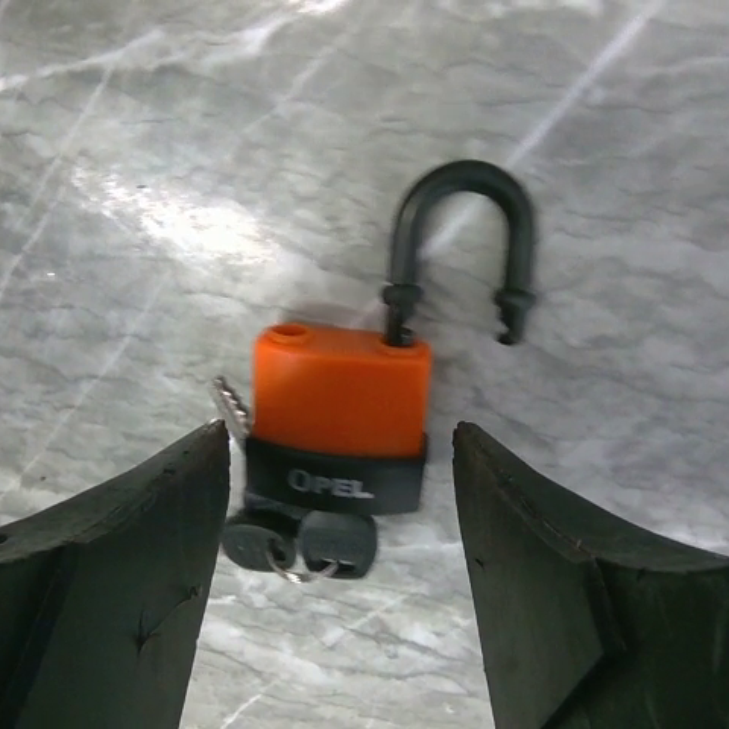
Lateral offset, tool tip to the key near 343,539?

It comes to 0.001 m to the right.

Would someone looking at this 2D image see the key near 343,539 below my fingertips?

Yes.

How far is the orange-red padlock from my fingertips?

0.006 m in a straight line.

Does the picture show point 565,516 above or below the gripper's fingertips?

Point 565,516 appears below the gripper's fingertips in the picture.

